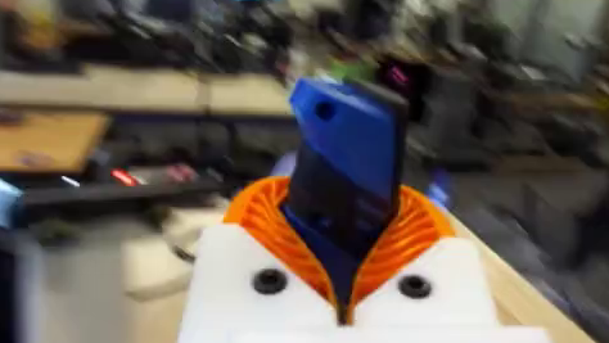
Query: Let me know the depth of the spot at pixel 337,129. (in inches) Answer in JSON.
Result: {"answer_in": 6.6}
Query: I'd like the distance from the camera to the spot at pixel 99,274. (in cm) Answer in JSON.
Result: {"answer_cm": 29.2}
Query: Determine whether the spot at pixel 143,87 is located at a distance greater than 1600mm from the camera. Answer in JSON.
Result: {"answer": true}
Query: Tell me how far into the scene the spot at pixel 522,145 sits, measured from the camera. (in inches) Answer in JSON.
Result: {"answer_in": 163.7}
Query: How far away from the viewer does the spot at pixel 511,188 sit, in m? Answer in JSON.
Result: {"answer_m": 3.567}
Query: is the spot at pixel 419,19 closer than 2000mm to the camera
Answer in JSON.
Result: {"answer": false}
